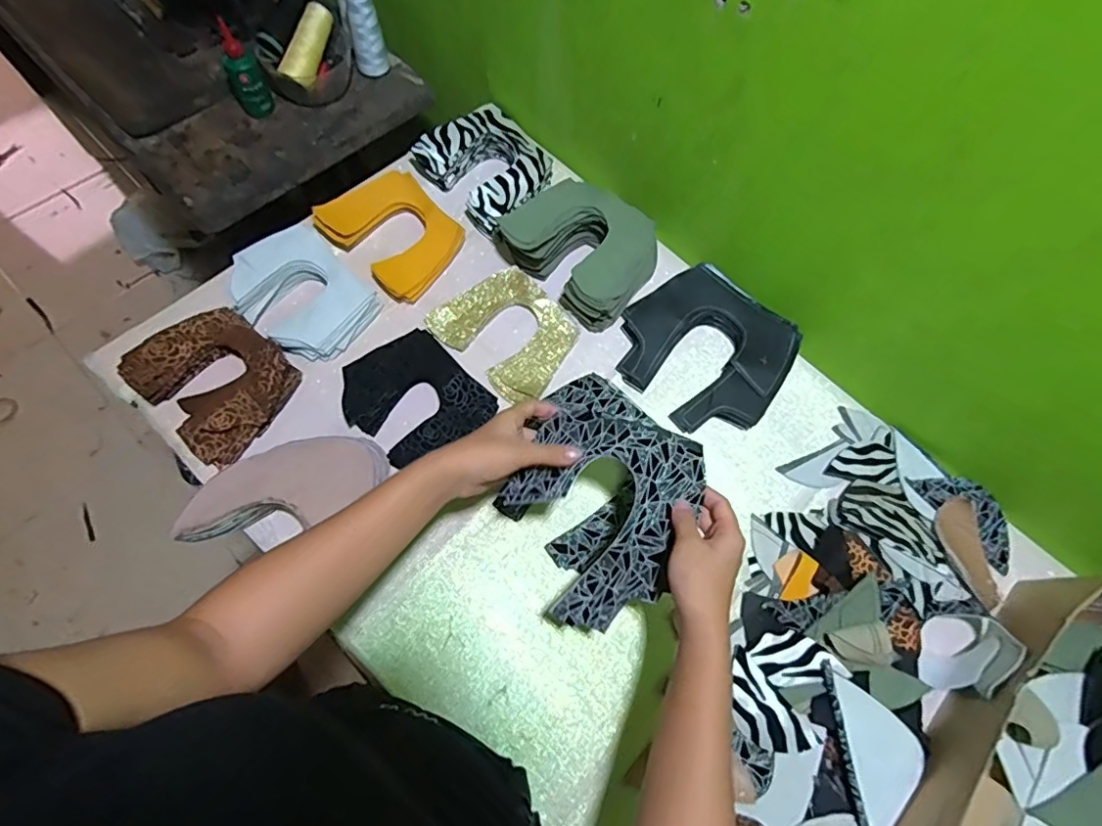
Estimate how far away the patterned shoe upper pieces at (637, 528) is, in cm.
48.0
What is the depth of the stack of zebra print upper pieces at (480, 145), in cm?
71.1
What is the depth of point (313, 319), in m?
0.616
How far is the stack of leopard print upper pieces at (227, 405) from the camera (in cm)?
59.2
